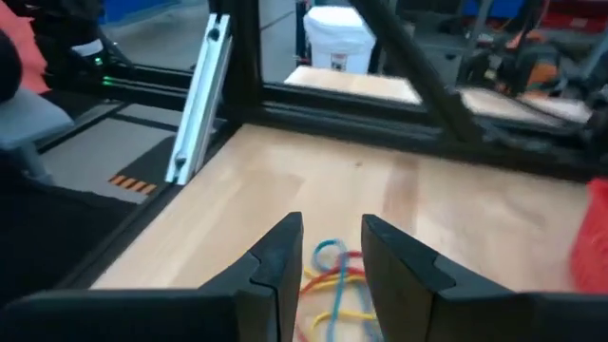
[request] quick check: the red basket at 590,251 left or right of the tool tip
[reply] right
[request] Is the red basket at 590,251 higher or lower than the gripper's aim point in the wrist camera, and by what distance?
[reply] down by 4.7cm
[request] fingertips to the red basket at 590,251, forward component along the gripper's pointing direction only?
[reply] 5.1cm
